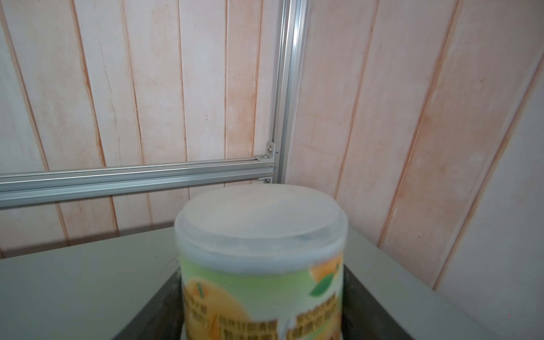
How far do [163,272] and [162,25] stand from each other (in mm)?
292

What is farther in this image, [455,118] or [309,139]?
[309,139]

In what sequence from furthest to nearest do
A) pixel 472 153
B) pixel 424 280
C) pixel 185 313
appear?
1. pixel 424 280
2. pixel 472 153
3. pixel 185 313

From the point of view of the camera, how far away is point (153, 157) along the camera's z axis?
31.4cm

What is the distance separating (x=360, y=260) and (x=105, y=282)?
228 millimetres

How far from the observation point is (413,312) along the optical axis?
146 mm

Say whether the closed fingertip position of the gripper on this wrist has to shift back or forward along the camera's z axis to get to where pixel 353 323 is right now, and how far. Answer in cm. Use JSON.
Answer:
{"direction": "back", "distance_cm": 1.9}

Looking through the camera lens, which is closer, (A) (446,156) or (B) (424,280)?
(A) (446,156)

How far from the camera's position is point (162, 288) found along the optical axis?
0.248 feet

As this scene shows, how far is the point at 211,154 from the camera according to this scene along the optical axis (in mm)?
346

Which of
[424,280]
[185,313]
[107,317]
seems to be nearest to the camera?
[185,313]

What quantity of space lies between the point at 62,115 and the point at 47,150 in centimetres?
5.1

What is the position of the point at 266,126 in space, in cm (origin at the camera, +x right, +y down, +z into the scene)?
(1.4, -7.2, 36.6)

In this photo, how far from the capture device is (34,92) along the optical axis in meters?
0.24

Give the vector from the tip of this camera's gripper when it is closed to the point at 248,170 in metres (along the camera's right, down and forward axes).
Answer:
(-0.019, -0.043, 0.257)

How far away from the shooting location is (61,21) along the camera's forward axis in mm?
229

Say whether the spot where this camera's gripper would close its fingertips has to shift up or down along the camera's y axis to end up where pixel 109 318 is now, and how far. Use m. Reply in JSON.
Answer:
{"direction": "down", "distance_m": 0.045}

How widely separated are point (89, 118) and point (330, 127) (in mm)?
343

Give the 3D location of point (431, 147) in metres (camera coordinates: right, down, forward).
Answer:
(0.158, -0.016, 0.174)

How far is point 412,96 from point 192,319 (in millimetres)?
238

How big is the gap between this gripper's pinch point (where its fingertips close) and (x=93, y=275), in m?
0.15

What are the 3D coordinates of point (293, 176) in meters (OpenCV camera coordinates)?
(0.066, 0.018, 0.363)

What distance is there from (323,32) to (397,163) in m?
0.20

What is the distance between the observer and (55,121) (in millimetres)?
255

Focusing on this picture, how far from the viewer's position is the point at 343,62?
0.25 metres

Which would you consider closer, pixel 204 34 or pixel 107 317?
pixel 107 317

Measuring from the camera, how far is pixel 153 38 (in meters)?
0.27
